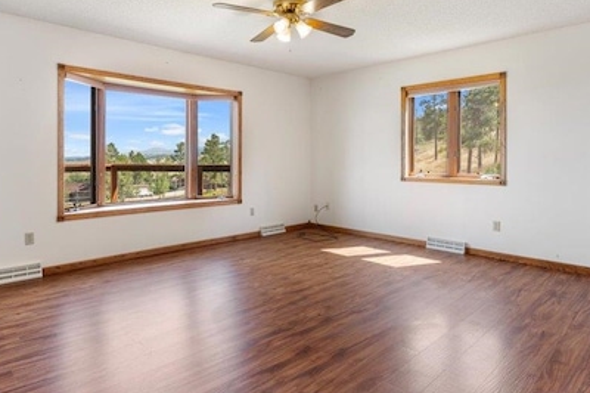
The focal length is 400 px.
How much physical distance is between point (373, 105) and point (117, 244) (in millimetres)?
3946

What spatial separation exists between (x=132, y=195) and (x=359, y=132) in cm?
338

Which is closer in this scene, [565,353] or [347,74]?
[565,353]

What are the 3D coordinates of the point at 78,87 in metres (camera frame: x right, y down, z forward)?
(-2.47, -1.25, 4.39)

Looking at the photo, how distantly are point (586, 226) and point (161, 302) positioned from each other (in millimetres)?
4233

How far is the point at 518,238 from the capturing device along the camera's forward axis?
4.68 meters

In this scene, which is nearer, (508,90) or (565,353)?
(565,353)

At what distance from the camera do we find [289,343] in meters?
2.60

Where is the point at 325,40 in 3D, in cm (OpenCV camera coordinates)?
(34, -180, 447)

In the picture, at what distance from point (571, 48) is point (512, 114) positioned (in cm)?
86

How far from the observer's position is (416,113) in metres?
5.53

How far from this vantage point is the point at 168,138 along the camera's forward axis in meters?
5.35

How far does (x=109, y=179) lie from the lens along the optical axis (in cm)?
483

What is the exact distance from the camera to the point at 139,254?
4752 millimetres

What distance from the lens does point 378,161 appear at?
589 cm

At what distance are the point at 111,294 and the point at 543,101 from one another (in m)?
4.81

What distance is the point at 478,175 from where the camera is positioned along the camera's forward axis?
503 cm

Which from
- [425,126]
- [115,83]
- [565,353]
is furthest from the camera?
[425,126]

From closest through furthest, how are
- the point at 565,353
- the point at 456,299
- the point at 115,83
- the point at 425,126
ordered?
the point at 565,353 < the point at 456,299 < the point at 115,83 < the point at 425,126

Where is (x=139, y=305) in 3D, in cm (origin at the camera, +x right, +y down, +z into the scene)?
(-125, 86, 324)

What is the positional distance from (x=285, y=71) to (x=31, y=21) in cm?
343

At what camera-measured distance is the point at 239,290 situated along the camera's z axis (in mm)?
3609

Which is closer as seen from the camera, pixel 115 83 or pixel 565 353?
pixel 565 353
